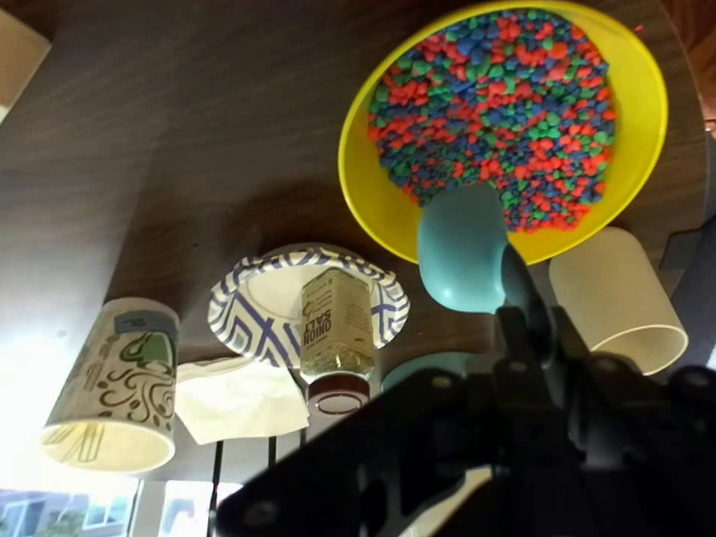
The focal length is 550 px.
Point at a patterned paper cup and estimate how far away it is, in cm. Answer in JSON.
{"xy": [108, 429], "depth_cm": 37.7}
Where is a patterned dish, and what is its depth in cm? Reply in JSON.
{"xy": [254, 300], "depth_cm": 46.0}
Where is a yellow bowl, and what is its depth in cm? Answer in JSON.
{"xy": [387, 213], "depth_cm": 35.1}
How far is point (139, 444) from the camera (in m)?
0.396
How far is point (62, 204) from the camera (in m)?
0.374
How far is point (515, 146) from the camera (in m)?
0.339
